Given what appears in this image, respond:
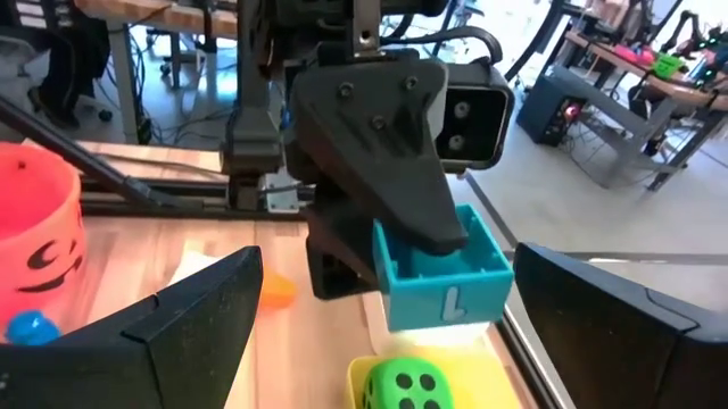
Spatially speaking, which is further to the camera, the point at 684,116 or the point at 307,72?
the point at 684,116

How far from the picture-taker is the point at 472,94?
0.178 meters

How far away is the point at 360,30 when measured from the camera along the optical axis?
5.19 inches

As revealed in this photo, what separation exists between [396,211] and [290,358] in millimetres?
398

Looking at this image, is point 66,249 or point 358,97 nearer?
point 358,97

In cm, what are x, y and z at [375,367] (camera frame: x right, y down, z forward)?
(1.5, 17.3, 38.6)

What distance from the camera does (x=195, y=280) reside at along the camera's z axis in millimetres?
81

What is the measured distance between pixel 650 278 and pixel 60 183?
279.2 centimetres

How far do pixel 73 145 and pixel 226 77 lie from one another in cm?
243.3

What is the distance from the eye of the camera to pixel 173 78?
2509mm

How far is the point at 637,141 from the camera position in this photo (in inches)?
115.21

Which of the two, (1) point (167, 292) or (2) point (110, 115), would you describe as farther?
(2) point (110, 115)

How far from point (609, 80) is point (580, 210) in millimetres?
1647

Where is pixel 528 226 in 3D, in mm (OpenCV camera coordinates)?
(1059, 153, 2340)

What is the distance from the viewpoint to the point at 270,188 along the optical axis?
603mm

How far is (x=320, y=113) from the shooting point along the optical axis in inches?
4.87

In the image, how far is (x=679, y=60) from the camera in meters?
2.612

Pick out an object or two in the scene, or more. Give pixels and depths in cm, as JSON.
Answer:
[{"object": "block", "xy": [438, 278], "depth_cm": 9.4}, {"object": "green die", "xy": [405, 385], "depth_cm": 36.6}]
